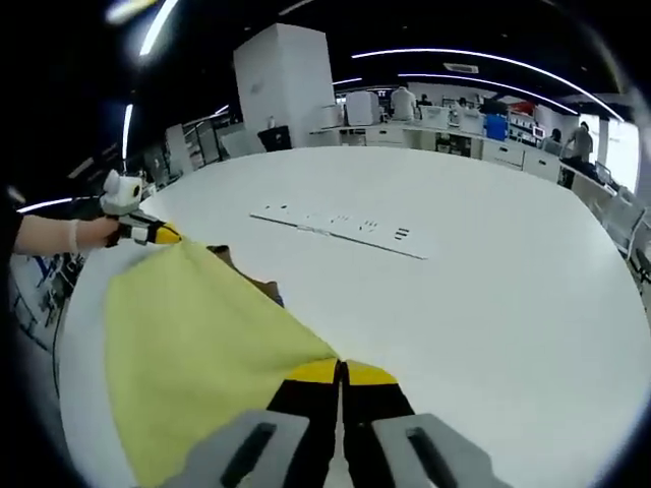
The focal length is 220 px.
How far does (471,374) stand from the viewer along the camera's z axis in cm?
11.1

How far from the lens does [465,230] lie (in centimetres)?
24.8

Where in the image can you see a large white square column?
[285,76]

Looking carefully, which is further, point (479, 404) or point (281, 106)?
point (281, 106)

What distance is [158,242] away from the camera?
0.889 ft

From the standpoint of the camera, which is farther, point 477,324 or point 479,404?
point 477,324

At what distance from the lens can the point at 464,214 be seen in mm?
282

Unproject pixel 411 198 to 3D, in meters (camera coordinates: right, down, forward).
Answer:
(0.124, -0.101, 0.334)

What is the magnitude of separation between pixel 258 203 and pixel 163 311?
11.51 inches

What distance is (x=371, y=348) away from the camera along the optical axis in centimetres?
14.4

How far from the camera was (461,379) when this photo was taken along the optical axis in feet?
0.36

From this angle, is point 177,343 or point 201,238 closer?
point 177,343

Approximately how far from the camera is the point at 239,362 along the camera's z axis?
12.7 centimetres

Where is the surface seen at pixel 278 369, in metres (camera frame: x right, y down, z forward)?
(-0.040, 0.075, 0.127)

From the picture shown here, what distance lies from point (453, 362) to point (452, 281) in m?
0.09

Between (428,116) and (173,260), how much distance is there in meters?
2.18

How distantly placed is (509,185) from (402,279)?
0.45 m

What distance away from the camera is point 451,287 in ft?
0.58
